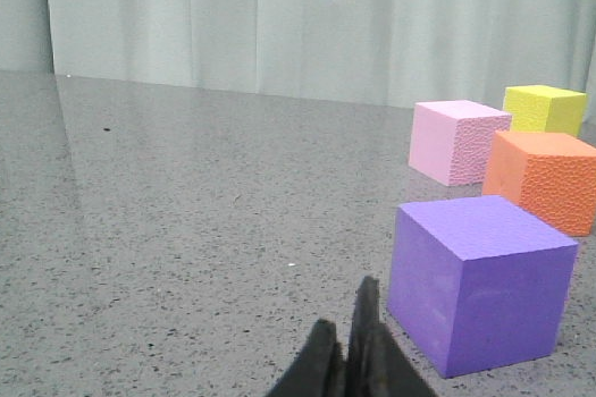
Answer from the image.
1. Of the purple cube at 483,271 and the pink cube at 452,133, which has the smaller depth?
The purple cube.
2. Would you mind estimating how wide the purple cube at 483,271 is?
Approximately 8.2 centimeters.
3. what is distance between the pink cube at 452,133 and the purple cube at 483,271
Approximately 25.7 centimeters.
